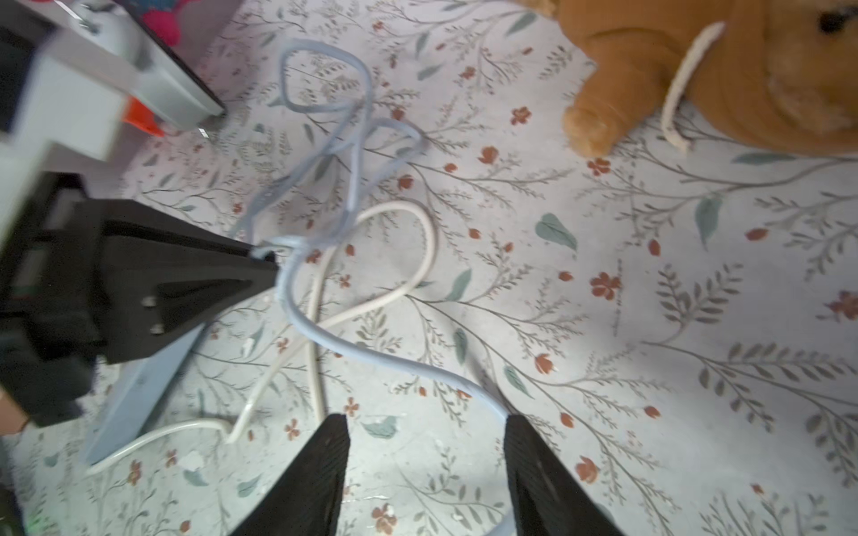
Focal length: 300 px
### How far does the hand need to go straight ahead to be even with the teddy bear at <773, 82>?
It's 10.1 centimeters.

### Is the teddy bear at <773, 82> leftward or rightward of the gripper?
Right for the teddy bear at <773, 82>.

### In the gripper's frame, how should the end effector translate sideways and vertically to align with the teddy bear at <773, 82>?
Shift 16.4 centimeters right and 9.6 centimeters up.

